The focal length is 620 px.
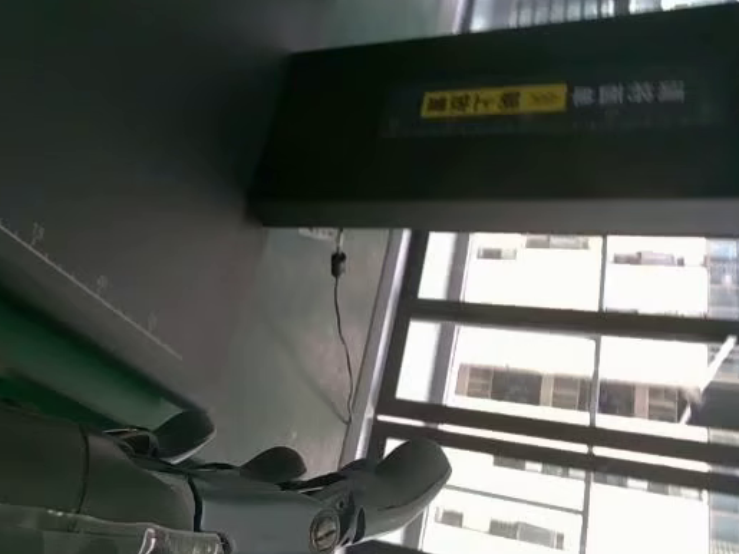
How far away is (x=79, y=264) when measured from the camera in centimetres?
28.7

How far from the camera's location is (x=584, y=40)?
399 mm

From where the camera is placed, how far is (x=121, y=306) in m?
0.317

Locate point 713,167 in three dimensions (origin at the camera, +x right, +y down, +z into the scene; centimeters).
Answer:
(17.5, -5.6, 34.6)

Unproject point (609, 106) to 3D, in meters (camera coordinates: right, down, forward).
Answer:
(0.133, -0.096, 0.376)

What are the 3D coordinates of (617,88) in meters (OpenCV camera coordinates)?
(0.139, -0.107, 0.379)

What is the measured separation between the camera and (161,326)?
352 millimetres

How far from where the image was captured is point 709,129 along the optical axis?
1.165 ft

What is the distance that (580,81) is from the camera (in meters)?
0.388

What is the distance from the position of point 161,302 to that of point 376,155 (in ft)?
0.547

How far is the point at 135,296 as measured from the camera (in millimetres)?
327

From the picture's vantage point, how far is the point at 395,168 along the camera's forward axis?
0.401m

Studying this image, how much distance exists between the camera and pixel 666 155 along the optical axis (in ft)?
1.166
